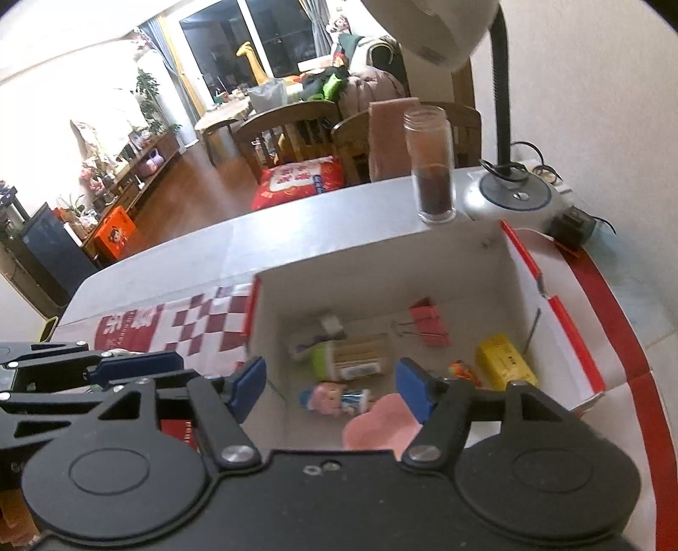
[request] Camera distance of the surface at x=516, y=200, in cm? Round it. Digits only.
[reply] 41
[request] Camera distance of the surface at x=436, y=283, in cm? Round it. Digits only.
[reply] 35
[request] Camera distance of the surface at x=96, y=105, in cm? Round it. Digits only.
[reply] 239
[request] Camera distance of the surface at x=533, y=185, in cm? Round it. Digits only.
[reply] 42
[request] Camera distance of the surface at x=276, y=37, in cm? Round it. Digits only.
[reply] 332
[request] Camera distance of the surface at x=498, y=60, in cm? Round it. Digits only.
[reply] 31
